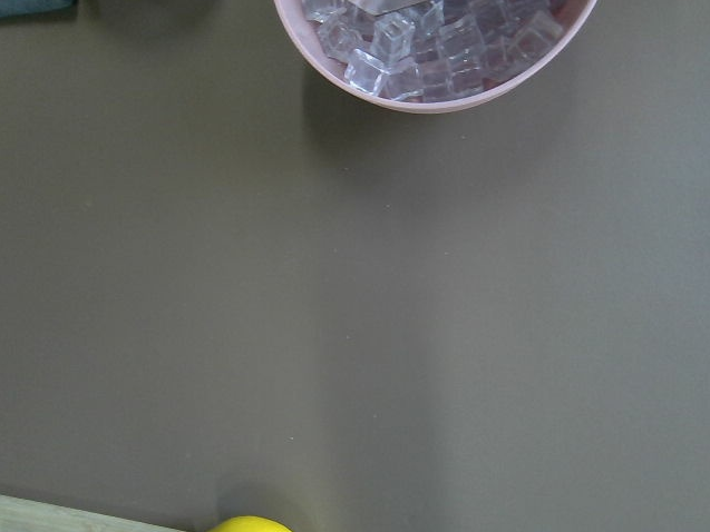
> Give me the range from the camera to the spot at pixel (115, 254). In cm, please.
45 cm
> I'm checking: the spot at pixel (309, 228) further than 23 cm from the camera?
yes
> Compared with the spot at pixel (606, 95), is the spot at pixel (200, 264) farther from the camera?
yes
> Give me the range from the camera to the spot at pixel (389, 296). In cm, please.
40 cm
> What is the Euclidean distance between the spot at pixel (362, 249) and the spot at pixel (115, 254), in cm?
22 cm
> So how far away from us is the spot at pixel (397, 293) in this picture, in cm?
40 cm
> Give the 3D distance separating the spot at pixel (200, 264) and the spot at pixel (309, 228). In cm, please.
10 cm
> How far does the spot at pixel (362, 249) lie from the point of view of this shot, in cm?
40 cm
